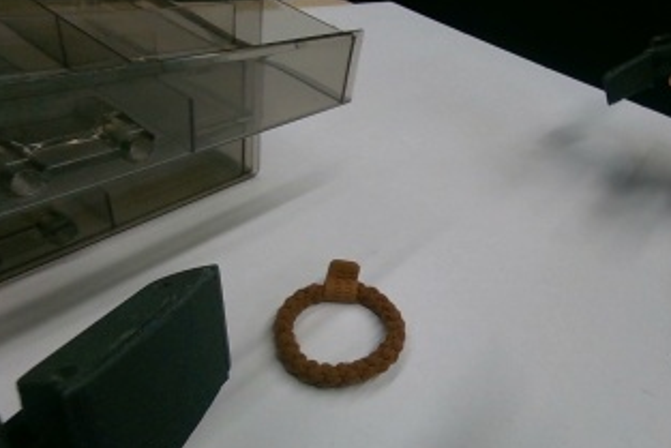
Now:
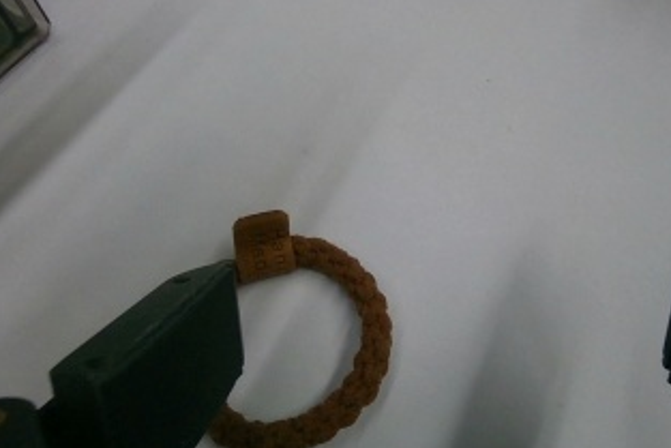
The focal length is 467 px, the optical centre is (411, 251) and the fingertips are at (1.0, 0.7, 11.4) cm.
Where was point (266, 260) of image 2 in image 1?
[341, 288]
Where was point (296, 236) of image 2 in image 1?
[361, 283]
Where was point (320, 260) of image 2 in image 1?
[371, 297]
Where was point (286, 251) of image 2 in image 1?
[352, 287]
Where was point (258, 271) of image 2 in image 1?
[335, 293]
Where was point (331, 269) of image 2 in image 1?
[376, 303]
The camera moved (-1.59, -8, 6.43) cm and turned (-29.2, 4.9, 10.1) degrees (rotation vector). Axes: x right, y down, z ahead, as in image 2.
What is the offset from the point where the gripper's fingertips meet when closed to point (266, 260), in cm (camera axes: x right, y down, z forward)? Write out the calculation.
Same point in image 1: (341, 288)
Lens distortion: small
Corrected for the turn = (341, 288) rotated by (29.2, -4.9, -10.1) degrees = (276, 54)
Disparity in y = 54 - 260 = -206 px
Pixels from centre = 54 - 251 = -197 px
Depth = (focal length * move down - pixels from centre * move ahead) / disparity = (467 * (-8) - (-197) * 6.43) / (-206) = (-3736 - (-1266.71)) / (-206) = -2469.29 / (-206) = 12.0 cm
Right of the camera = (x - centre x) * depth / focal length = (266 - 411) * 12.0 / 467 = -3.7 cm
Down from the camera = (y - centre y) * depth / focal length = (260 - 251) * 12.0 / 467 = 0.2 cm
From the fingertips = (right, down, depth) - fingertips = (-3.7, 0.2, 12.0) - (1.0, 0.7, 11.4) = (-4.7, -0.5, 0.6) cm
If I closed now, would that point be between the fingertips? maybe
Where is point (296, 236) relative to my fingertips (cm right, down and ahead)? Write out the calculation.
Same point in image 1: (361, 283)
Lens distortion: small
Corrected for the turn = (361, 283) rotated by (29.2, -4.9, -10.1) degrees = (297, 44)
Disparity in y = 44 - 236 = -192 px
Pixels from centre = 44 - 251 = -207 px
Depth = (focal length * move down - pixels from centre * move ahead) / disparity = (467 * (-8) - (-207) * 6.43) / (-192) = (-3736 - (-1331.01)) / (-192) = -2404.99 / (-192) = 12.5 cm
Right of the camera = (x - centre x) * depth / focal length = (296 - 411) * 12.5 / 467 = -3.1 cm
Down from the camera = (y - centre y) * depth / focal length = (236 - 251) * 12.5 / 467 = -0.4 cm
From the fingertips = (right, down, depth) - fingertips = (-3.1, -0.4, 12.5) - (1.0, 0.7, 11.4) = (-4.1, -1.1, 1.1) cm
If I closed now, would that point be between the fingertips? no
